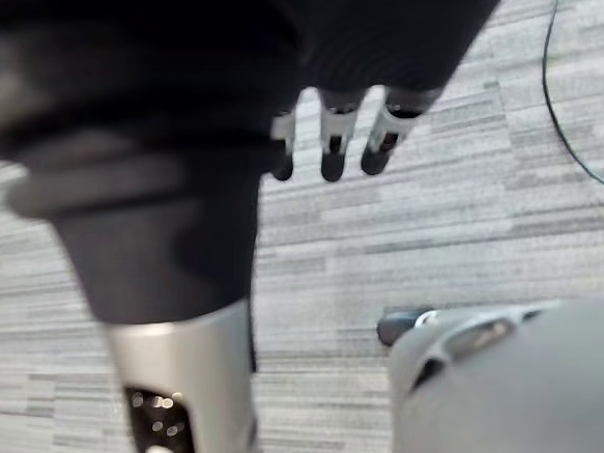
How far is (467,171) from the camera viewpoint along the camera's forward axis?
601 millimetres

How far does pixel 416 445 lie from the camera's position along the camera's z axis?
9.9 centimetres

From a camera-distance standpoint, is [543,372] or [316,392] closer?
[543,372]

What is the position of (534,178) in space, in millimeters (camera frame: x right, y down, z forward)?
(403, -82, 575)

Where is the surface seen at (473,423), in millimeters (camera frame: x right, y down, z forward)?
(47, 54, 86)

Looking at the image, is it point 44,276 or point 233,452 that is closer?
point 233,452

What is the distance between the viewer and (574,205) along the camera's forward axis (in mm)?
549

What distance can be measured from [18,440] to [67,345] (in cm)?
25.7

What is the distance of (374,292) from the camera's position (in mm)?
579

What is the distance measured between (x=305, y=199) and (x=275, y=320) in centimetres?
25.5

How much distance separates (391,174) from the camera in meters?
0.633

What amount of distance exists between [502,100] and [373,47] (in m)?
0.690

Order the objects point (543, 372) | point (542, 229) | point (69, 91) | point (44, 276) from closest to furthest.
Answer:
point (69, 91), point (543, 372), point (542, 229), point (44, 276)

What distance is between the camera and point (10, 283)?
0.763 meters

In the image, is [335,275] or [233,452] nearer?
[233,452]

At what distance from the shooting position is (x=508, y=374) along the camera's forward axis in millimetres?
97

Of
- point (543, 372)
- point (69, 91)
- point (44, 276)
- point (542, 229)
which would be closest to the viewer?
point (69, 91)

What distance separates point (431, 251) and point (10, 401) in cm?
101.2

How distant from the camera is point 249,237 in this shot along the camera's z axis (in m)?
0.060

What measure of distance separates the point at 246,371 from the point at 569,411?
0.076 m

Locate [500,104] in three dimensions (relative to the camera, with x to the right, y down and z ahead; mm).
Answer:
(368, -226, 617)

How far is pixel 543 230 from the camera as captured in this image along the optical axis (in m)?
0.548
